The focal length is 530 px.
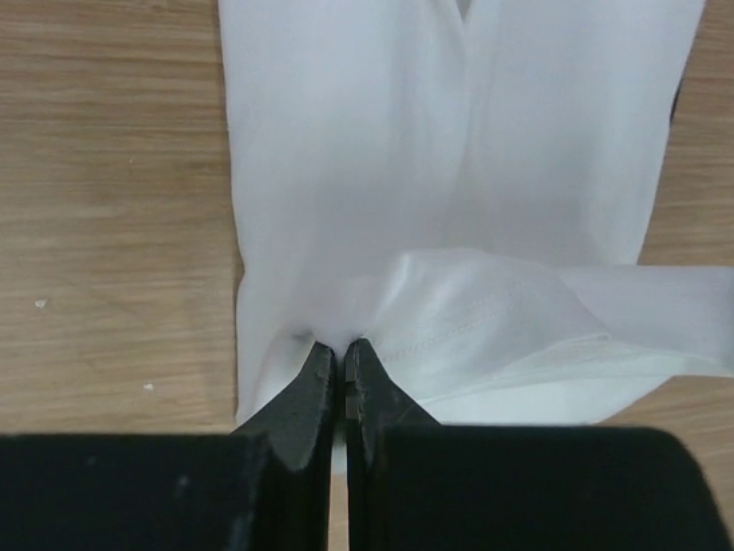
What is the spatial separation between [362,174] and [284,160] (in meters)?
0.034

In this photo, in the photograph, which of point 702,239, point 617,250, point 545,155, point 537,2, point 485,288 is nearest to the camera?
point 485,288

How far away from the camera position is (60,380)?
231mm

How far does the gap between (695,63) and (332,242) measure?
0.210m

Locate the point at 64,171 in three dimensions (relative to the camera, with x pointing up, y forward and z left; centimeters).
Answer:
(4.1, 20.5, 12.0)

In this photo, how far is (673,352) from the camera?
0.606 ft

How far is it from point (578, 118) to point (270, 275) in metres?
0.165

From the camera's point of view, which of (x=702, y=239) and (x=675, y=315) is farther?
(x=702, y=239)

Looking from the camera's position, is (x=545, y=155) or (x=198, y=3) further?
(x=545, y=155)

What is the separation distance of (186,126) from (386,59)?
3.44 inches

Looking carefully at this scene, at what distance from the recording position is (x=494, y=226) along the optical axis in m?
0.260

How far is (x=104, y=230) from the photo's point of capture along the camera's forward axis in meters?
0.216

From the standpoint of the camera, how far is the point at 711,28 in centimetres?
26.7

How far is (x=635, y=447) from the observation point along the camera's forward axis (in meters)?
0.034

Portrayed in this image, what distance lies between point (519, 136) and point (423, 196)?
56mm

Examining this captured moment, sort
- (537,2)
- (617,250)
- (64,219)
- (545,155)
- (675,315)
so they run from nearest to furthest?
(675,315) → (64,219) → (537,2) → (545,155) → (617,250)

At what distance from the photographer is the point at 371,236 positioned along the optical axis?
0.789 ft

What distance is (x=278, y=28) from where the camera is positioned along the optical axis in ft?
0.685

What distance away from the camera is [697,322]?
0.616 feet

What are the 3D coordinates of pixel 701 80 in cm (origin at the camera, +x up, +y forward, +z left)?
(10.2, 27.5, -17.5)

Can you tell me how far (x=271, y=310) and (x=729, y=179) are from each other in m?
0.269

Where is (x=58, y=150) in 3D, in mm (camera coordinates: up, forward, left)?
(49, 202, 121)

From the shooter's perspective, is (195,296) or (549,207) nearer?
(195,296)
